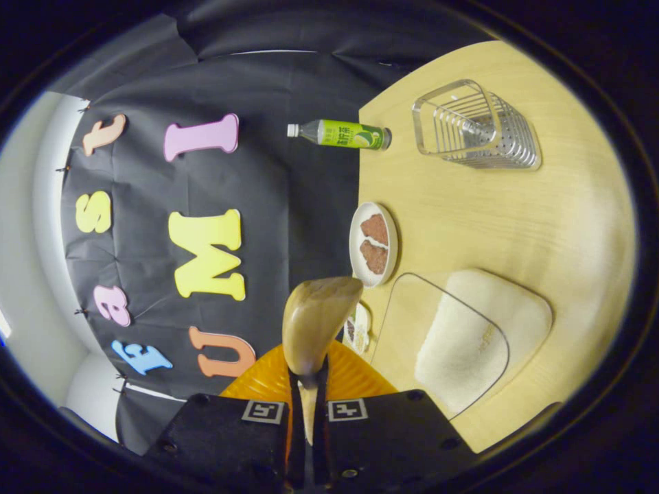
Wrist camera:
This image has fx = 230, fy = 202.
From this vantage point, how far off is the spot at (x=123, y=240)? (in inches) About 26.3 in.
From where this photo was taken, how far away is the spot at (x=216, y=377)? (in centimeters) Around 83.4 cm.
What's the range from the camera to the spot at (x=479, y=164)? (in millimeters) Close to 215 mm.
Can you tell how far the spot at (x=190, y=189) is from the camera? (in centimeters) It's about 68.5 cm away.
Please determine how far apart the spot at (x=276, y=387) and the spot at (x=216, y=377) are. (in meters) ~1.151 m
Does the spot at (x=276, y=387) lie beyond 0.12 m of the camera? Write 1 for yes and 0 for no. 0
